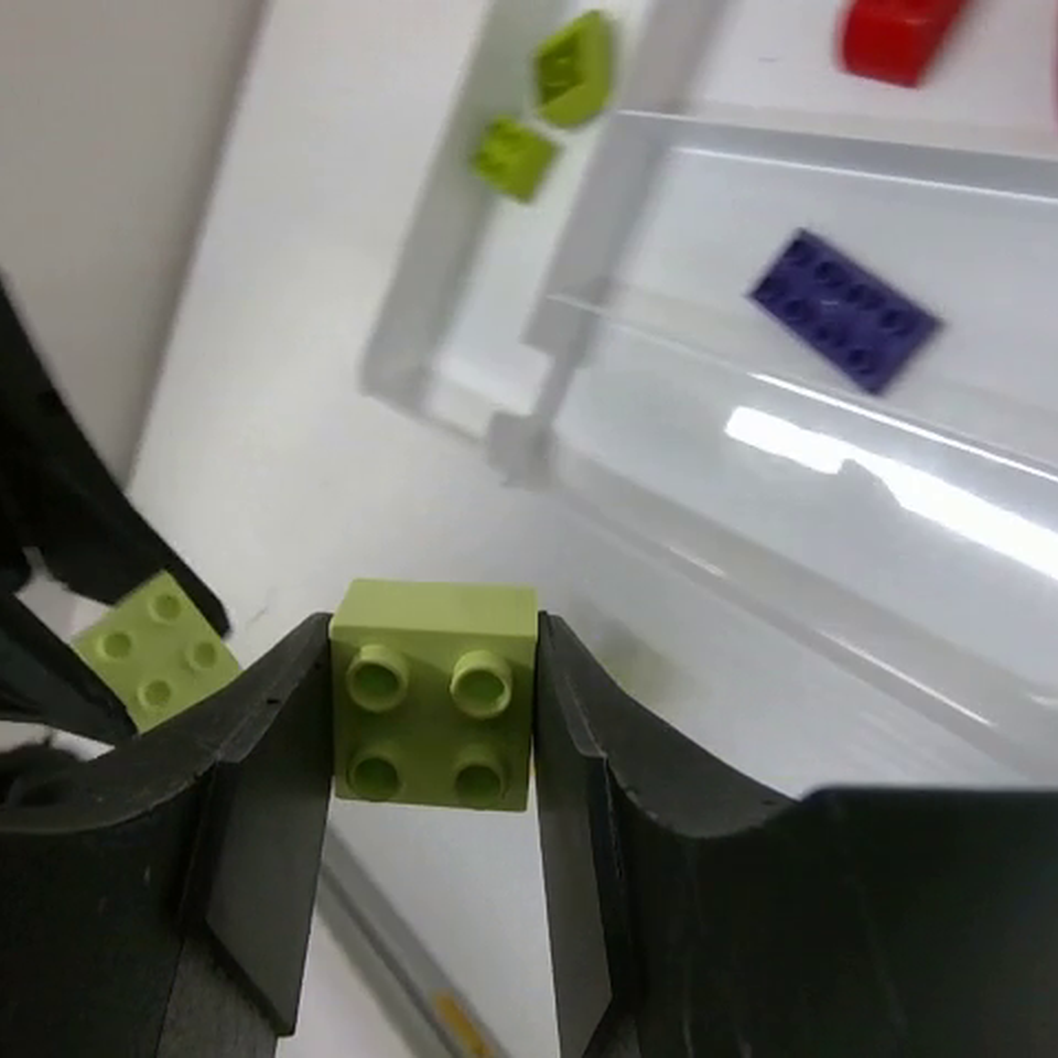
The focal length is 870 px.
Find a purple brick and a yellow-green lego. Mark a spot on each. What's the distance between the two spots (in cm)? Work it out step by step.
Purple brick: pixel (869, 329), depth ≈ 29.4 cm
Yellow-green lego: pixel (433, 660), depth ≈ 13.0 cm
Offset in the image plane ≈ 16.7 cm
Depth offset = 29.4 - 13.0 = 16.4 cm
Straight-line distance = √(offset in the image plane² + depth offset²) = √(16.7² + 16.4²) = 23.4 cm
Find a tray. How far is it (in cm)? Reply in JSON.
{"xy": [942, 538], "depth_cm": 28.0}
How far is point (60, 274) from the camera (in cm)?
69.0
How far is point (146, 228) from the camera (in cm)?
71.3
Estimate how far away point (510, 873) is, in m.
0.403
